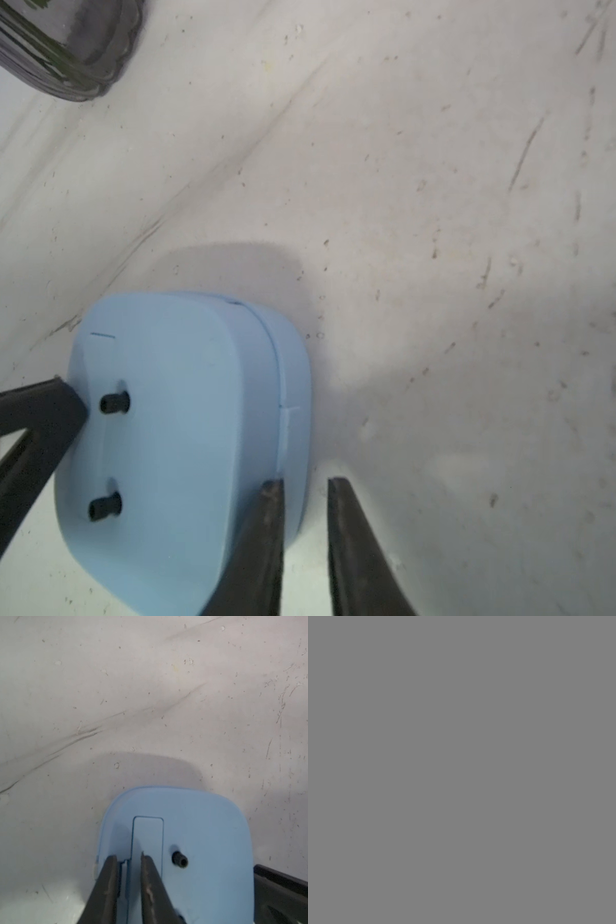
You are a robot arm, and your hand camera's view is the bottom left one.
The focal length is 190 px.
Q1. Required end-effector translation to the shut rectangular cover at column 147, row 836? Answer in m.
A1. In gripper coordinates, the offset from the fingertips to the shut rectangular cover at column 147, row 836 is 0.009 m right, 0.008 m up and 0.011 m forward.

